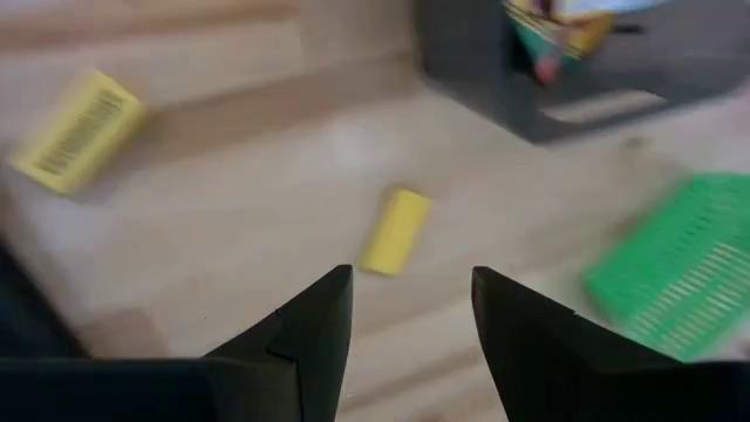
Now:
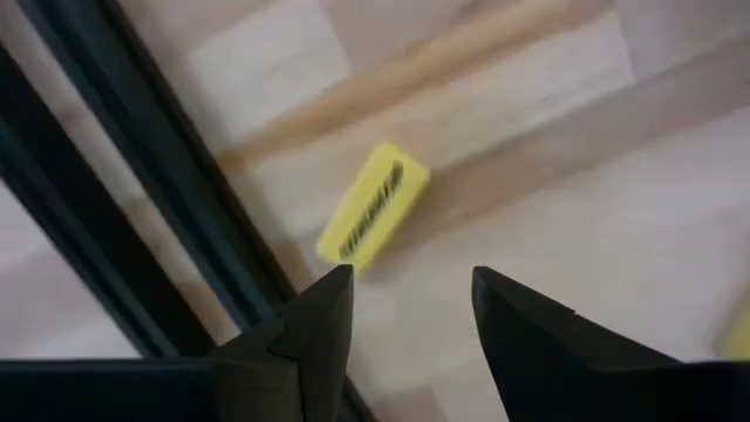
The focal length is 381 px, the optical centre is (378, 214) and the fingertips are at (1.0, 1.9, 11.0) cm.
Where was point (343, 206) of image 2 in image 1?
[44, 125]
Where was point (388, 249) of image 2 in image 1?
[103, 170]
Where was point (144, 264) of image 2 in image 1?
out of view
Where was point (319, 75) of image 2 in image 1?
out of view
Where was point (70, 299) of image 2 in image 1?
out of view
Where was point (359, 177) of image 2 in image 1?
[65, 99]
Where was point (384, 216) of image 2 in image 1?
[100, 139]
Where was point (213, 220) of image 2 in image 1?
out of view
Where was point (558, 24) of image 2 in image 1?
[256, 14]
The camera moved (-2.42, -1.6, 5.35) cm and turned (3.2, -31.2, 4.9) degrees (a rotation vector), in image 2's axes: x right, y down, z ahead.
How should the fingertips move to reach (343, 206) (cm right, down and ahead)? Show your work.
Match in image 1: (44, 125)
Lens distortion: small, but there's too little parallax to triangulate reliably
Depth by eye: about 15.1 cm
Right of the camera = (x - centre x) * depth / focal length = (343 - 378) * 15.1 / 381 = -1.4 cm
Down from the camera = (y - centre y) * depth / focal length = (206 - 214) * 15.1 / 381 = -0.3 cm
Offset = (right, down, depth) - fingertips = (-1.4, -0.3, 15.1) - (1.0, 1.9, 11.0) = (-2.4, -2.2, 4.1) cm
Between the fingers? no
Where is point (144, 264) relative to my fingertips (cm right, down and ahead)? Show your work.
Match in image 1: out of view, so can't triangulate
Depth by eye: about 17.6 cm
Right of the camera = (x - centre x) * depth / focal length = (144 - 378) * 17.6 / 381 = -10.8 cm
Down from the camera = (y - centre y) * depth / focal length = (264 - 214) * 17.6 / 381 = 2.3 cm
Offset = (right, down, depth) - fingertips = (-10.8, 2.3, 17.6) - (1.0, 1.9, 11.0) = (-11.8, 0.4, 6.6) cm
Between the fingers? no
